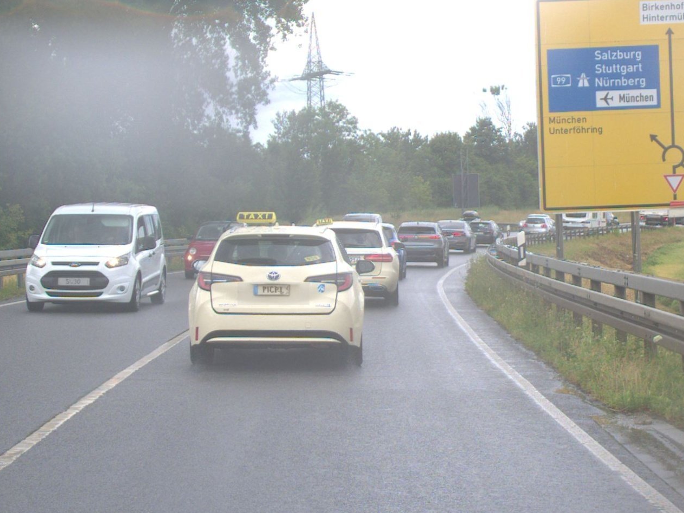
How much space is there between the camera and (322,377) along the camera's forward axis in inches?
688

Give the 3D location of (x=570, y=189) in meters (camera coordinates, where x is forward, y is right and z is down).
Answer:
(38.58, 4.75, -1.38)

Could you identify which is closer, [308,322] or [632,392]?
[632,392]

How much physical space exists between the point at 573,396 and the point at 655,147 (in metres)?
23.2

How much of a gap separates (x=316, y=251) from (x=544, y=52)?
21.0m

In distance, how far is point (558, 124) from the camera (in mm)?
38525

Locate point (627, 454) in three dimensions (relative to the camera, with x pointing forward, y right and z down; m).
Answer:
(12.05, 1.85, 1.28)

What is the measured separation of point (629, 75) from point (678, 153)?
1.90 m

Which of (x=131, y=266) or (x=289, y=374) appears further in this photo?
(x=131, y=266)

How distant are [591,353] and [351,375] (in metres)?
2.59

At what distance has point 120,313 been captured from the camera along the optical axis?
28.1m

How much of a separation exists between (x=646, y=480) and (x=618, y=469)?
1.39ft

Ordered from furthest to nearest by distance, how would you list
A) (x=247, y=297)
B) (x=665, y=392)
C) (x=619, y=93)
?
(x=619, y=93)
(x=247, y=297)
(x=665, y=392)

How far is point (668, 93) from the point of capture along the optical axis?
38.4 m

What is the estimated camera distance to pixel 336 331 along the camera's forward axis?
17.7 meters

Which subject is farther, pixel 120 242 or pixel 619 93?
pixel 619 93

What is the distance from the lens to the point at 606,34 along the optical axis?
126 ft

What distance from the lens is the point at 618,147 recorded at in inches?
1514

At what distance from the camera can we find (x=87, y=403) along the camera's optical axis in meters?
14.9

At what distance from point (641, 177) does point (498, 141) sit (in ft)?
10.0

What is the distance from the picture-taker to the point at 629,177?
126 feet

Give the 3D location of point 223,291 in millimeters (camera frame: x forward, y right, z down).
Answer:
(17802, -1142, 335)

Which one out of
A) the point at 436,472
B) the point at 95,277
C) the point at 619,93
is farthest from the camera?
the point at 619,93
